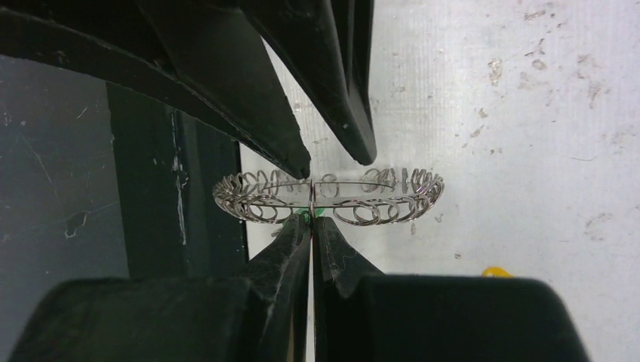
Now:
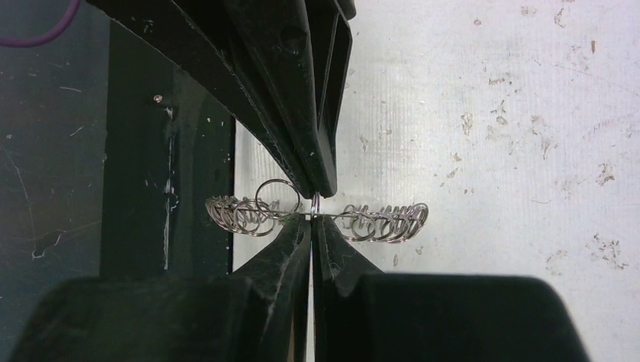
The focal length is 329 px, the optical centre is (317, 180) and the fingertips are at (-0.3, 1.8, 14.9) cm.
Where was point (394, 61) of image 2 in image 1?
[407, 3]
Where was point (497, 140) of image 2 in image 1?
[532, 89]
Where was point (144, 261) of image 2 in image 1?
[163, 237]
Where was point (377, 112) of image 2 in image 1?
[389, 67]
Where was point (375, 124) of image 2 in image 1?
[386, 81]
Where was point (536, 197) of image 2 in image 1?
[578, 154]
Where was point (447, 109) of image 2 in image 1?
[471, 57]
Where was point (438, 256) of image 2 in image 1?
[460, 224]
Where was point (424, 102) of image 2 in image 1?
[443, 50]
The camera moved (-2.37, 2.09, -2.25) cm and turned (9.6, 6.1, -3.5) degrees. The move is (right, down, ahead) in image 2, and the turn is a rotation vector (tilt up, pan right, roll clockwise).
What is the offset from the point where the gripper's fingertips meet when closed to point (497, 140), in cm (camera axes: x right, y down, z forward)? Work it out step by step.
Same point in image 1: (532, 89)
Lens distortion: small
Corrected for the turn = (532, 89) rotated by (-9.6, -6.1, 3.5) degrees = (483, 161)
Parallax in y = 161 − 140 = 21 px
Pixels from centre = 161 − 180 = -19 px
Depth = (focal length × move down − pixels from centre × move ahead) / parallax = (329 × 2.09 − (-19) × (-2.25)) / 21 = (687.61 − 42.75) / 21 = 644.86 / 21 = 30.7 cm
Right of the camera ≈ 17.0 cm
Down from the camera ≈ -3.7 cm
From the fingertips = (right, down, depth) − fingertips = (17.0, -3.7, 30.7) − (-0.3, 1.8, 14.9) = (17.3, -5.5, 15.8) cm
Between the fingers? no
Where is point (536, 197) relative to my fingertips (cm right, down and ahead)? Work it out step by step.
Same point in image 1: (578, 154)
Lens distortion: small
Corrected for the turn = (578, 154) rotated by (-9.6, -6.1, 3.5) degrees = (526, 223)
Parallax in y = 223 − 197 = 26 px
Pixels from centre = 223 − 180 = 43 px
Depth = (focal length × move down − pixels from centre × move ahead) / parallax = (329 × 2.09 − 43 × (-2.25)) / 26 = (687.61 − (-96.75)) / 26 = 784.36 / 26 = 30.2 cm
Right of the camera ≈ 20.4 cm
Down from the camera ≈ 1.6 cm
From the fingertips = (right, down, depth) − fingertips = (20.4, 1.6, 30.2) − (-0.3, 1.8, 14.9) = (20.7, -0.2, 15.3) cm
Between the fingers? no
